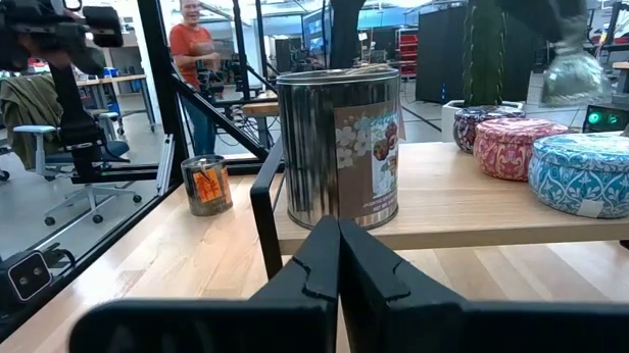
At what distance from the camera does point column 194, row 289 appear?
38.3 cm
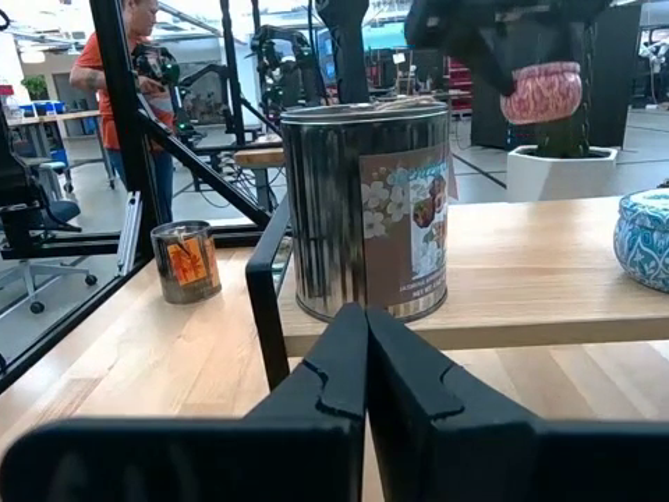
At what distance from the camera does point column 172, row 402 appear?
38.3 cm
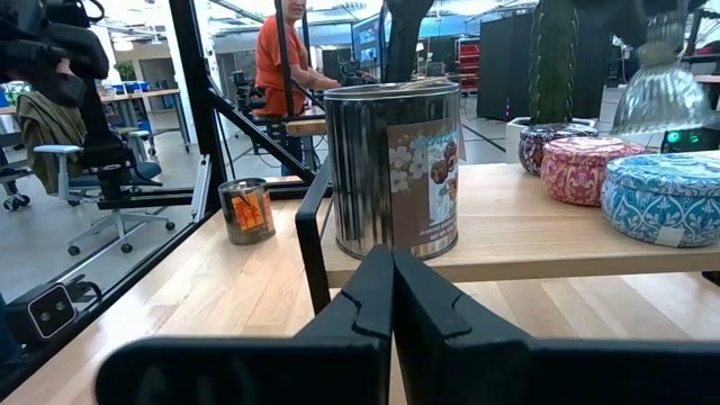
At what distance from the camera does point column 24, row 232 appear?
283.8 cm
